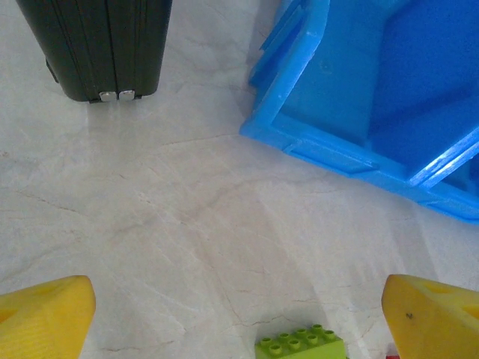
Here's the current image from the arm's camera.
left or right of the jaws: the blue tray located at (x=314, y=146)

right

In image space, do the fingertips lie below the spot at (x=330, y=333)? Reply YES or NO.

NO

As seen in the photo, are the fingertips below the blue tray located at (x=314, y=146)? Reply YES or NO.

YES

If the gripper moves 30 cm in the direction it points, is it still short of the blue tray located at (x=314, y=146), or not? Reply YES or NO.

NO

